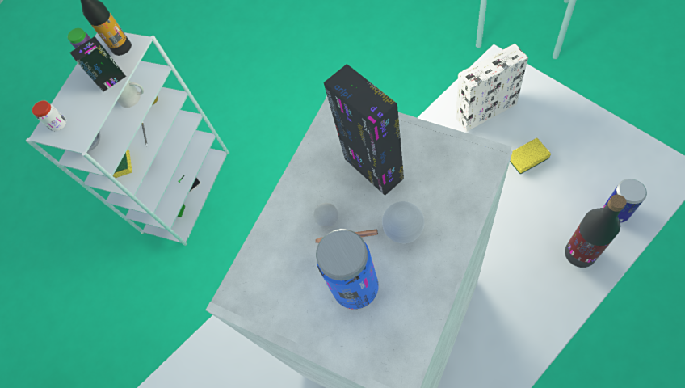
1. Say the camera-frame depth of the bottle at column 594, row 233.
115 cm
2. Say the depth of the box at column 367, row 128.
63 cm
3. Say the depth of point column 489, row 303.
131 cm
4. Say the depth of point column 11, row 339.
241 cm
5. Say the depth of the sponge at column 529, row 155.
145 cm
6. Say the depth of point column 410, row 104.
266 cm
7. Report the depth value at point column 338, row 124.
71 cm
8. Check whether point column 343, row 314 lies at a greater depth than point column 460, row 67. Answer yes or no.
no
